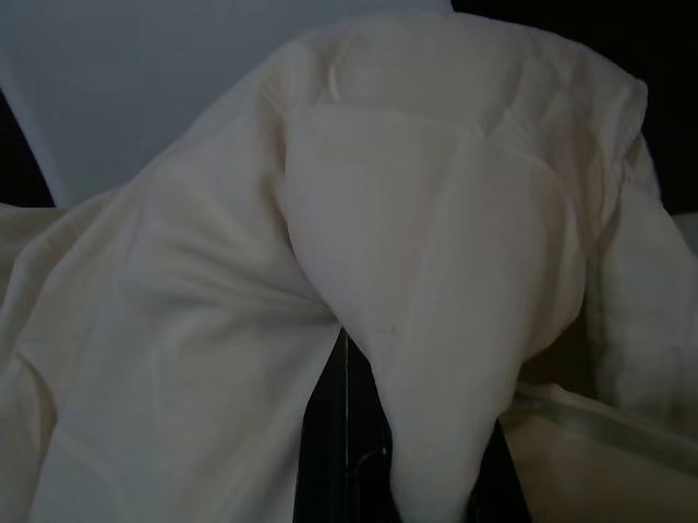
**Question:** Give me the depth of the spot at pixel 179,373. Use millimetres.
**Answer:** 116 millimetres

**Question:** What depth would a depth sensor at the camera report for the spot at pixel 399,464 (millimetres)?
**Answer:** 64 millimetres

**Question:** Compare the depth of the spot at pixel 233,205 and the spot at pixel 457,381. Which is farther?
**Answer:** the spot at pixel 233,205

**Question:** the camera and the spot at pixel 154,239 more than 300 millimetres apart? Yes or no?
**Answer:** no

